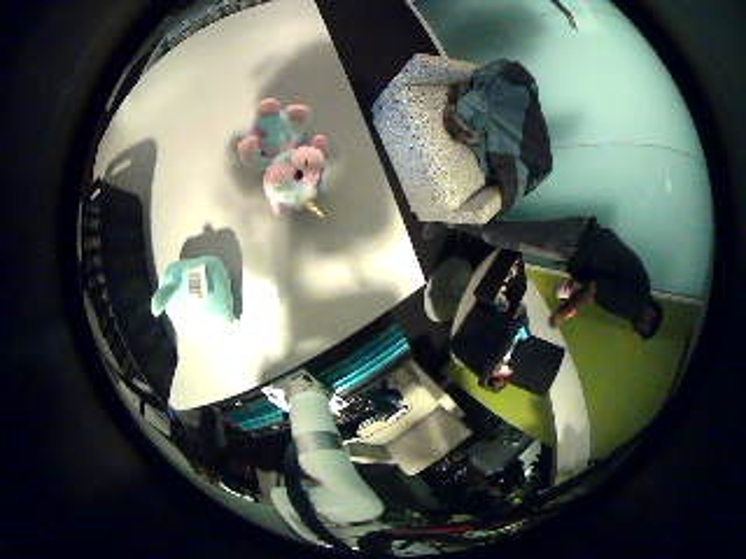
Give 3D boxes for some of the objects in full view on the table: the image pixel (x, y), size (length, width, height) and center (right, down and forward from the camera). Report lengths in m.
unicorn plush toy: [292, 159]; [0.143, 0.110, 0.077]; [-0.120, -0.147, 0.171] m

